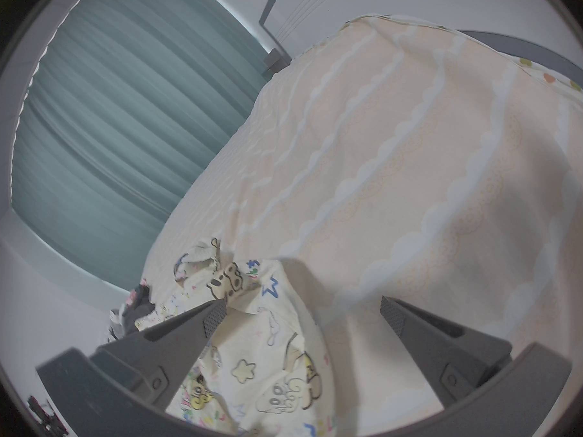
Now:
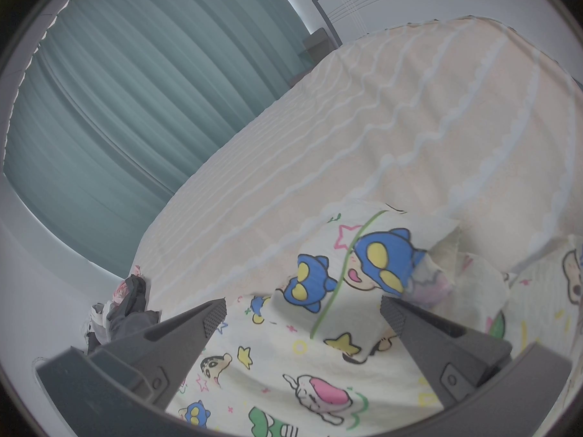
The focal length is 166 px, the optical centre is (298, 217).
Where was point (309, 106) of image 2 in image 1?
[244, 143]
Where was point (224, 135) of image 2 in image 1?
[207, 158]
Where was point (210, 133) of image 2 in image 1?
[194, 158]
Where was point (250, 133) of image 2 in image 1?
[216, 163]
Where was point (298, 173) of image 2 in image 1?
[214, 211]
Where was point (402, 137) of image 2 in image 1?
[251, 186]
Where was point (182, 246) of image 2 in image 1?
[169, 259]
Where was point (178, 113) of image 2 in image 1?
[164, 145]
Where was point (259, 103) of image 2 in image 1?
[233, 125]
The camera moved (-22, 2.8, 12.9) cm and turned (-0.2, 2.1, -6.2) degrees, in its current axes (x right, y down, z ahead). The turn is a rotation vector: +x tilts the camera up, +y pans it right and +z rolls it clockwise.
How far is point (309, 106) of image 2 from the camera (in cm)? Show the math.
Same point in image 1: (244, 143)
Lens distortion: too large to triangulate
Estimated depth ≈ 42.9 cm
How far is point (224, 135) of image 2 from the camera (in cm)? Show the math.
Same point in image 1: (207, 158)
Lens distortion: too large to triangulate
Estimated depth ≈ 115.3 cm
